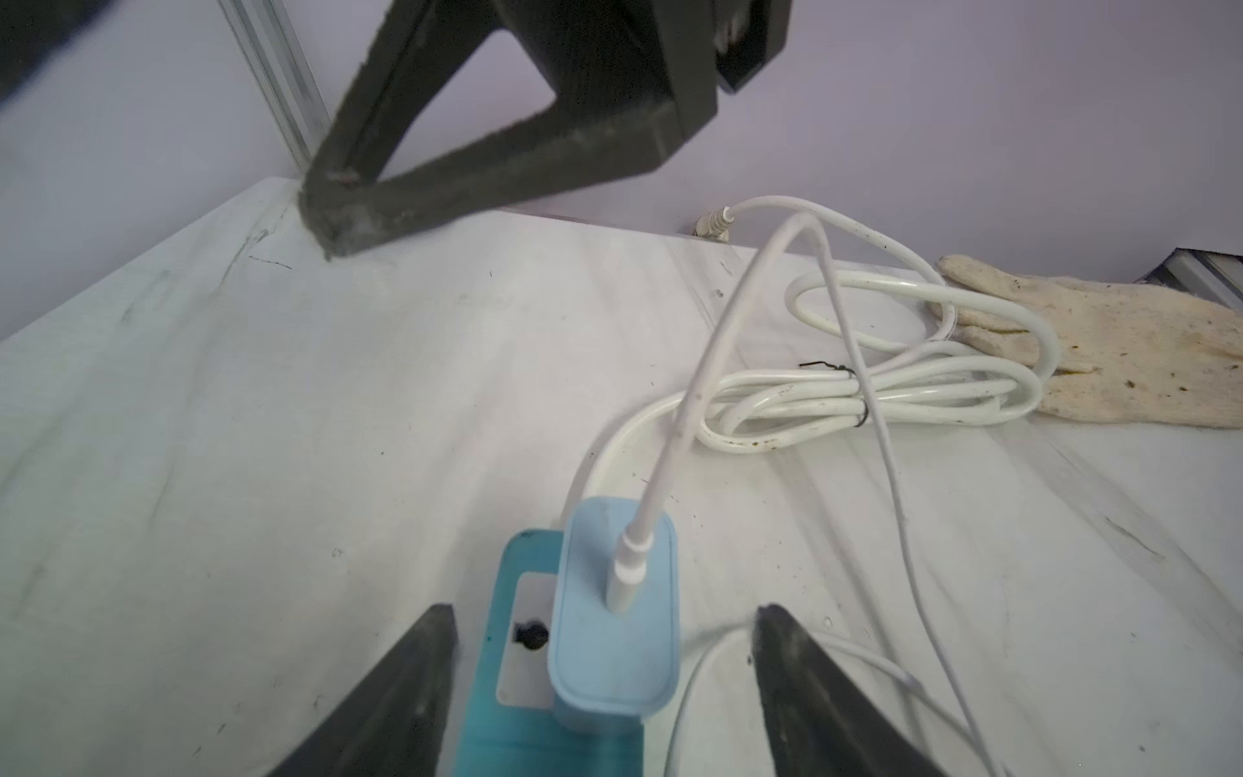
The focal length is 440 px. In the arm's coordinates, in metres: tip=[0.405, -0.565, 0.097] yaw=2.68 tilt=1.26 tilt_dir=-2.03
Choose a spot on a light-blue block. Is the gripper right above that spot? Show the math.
Light-blue block: pixel (610, 665)
Going straight down, the gripper lands at: (615, 628)
Error right in the image ≈ 0.000 m
Error up in the image ≈ -0.006 m
Image right, in the arm's axes = (cos(yaw), sin(yaw)) = (cos(2.68), sin(2.68)) = (-0.895, 0.445)
Image up, in the arm's axes = (-sin(yaw), cos(yaw)) = (-0.445, -0.895)
Move = error right × image right + error up × image up = 0.000 × (-0.895, 0.445) + (-0.006) × (-0.445, -0.895) = (0.003, 0.005) m
Target = tip + move = (0.405, -0.565) + (0.003, 0.005) = (0.408, -0.560) m
Length of the move = √(0.003² + 0.005²) = 0.006 m
Lined up (within 0.02 m)? 0.006 < 0.02, so yes
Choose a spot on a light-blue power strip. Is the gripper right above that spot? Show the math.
Light-blue power strip: pixel (484, 733)
Going straight down, the gripper lands at: (615, 628)
Error right in the image ≈ -0.036 m
Error up in the image ≈ -0.010 m
Image right, in the arm's axes = (cos(yaw), sin(yaw)) = (cos(2.68), sin(2.68)) = (-0.895, 0.445)
Image up, in the arm's axes = (-sin(yaw), cos(yaw)) = (-0.445, -0.895)
Move = error right × image right + error up × image up = -0.036 × (-0.895, 0.445) + (-0.010) × (-0.445, -0.895) = (0.037, -0.007) m
Target = tip + move = (0.405, -0.565) + (0.037, -0.007) = (0.442, -0.572) m
Length of the move = √(0.037² + (-0.007)²) = 0.038 m
Lined up (within 0.02 m)? 0.038 ≥ 0.02, so no
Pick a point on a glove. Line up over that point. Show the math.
Glove: pixel (1109, 349)
Going straight down, the gripper lands at: (615, 628)
Error right in the image ≈ 0.296 m
Error up in the image ≈ 0.165 m
Image right, in the arm's axes = (cos(yaw), sin(yaw)) = (cos(2.68), sin(2.68)) = (-0.895, 0.445)
Image up, in the arm's axes = (-sin(yaw), cos(yaw)) = (-0.445, -0.895)
Move = error right × image right + error up × image up = 0.296 × (-0.895, 0.445) + 0.165 × (-0.445, -0.895) = (-0.338, -0.016) m
Target = tip + move = (0.405, -0.565) + (-0.338, -0.016) = (0.067, -0.581) m
Length of the move = √((-0.338)² + (-0.016)²) = 0.338 m
Already lined up (within 0.02 m)? 0.338 ≥ 0.02, so no
